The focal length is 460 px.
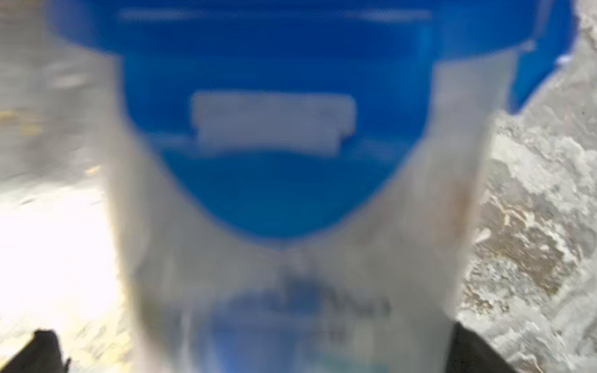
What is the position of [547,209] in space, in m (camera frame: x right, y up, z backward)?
(0.105, -0.007, -0.209)

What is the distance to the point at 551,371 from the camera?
0.820 ft

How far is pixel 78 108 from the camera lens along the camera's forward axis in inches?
4.82

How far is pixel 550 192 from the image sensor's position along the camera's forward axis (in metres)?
0.206

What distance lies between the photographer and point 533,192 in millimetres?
202

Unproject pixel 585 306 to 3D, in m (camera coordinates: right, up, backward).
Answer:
(0.136, -0.050, -0.242)

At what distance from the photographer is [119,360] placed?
0.517 feet

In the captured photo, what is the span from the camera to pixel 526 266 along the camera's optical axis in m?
0.216

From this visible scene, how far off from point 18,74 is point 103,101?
2.3cm

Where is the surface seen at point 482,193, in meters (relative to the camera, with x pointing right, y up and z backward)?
(0.072, -0.001, -0.191)

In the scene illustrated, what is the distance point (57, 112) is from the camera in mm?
121

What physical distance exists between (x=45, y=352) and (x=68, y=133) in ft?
0.189

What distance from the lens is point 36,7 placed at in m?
0.108

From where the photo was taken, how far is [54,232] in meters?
0.133
